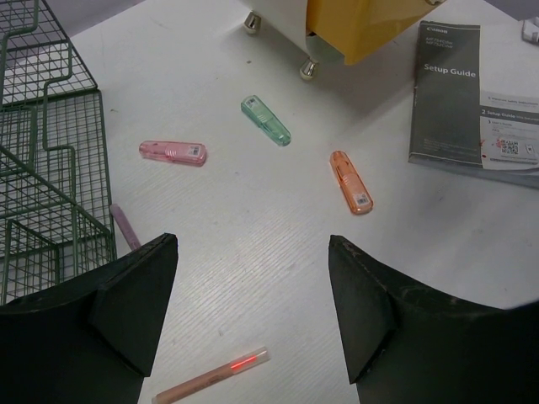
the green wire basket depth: 39 centimetres
